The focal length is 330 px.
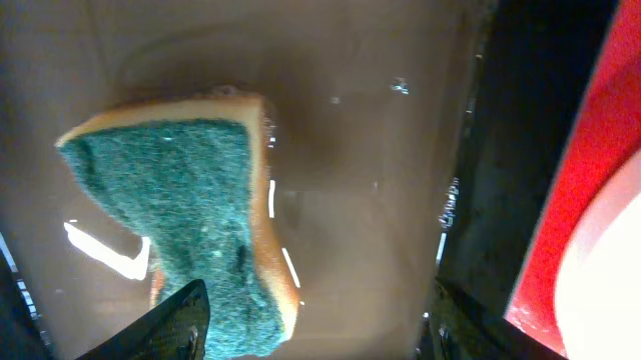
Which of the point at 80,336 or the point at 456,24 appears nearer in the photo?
the point at 456,24

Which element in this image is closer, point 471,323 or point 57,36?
point 471,323

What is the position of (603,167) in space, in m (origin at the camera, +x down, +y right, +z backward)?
(-0.005, 0.113, -0.130)

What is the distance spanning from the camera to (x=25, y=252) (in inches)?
5.19

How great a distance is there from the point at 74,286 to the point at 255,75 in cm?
12.3

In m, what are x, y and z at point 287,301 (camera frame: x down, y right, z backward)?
(0.049, -0.014, -0.132)

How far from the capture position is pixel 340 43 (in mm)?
106

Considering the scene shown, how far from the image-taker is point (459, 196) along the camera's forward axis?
132 millimetres

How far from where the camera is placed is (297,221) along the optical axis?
0.437 feet

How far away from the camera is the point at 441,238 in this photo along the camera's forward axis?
0.460 feet

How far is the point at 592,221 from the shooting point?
13.9cm

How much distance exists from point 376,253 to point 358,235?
0.013 meters

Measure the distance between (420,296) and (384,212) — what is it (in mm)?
51

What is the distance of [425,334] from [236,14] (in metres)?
0.164

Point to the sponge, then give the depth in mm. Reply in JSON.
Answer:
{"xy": [180, 220], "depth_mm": 109}

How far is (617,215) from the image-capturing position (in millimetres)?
137

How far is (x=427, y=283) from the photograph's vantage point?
15.0cm

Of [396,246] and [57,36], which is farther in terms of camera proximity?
[396,246]
